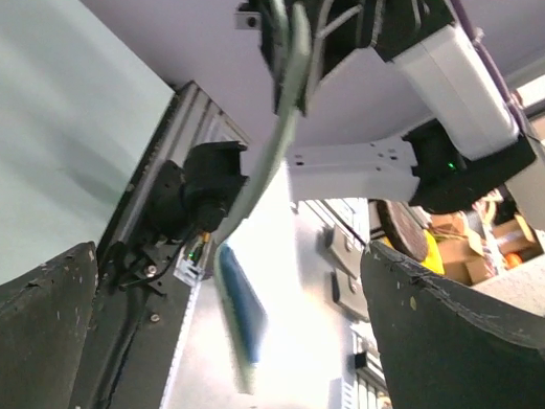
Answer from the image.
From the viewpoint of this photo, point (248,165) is 0.505 m away.
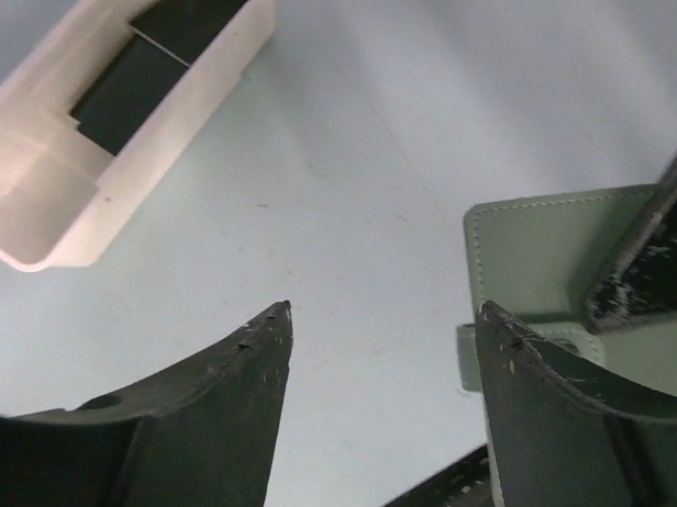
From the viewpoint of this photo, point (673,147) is 0.386 m away.
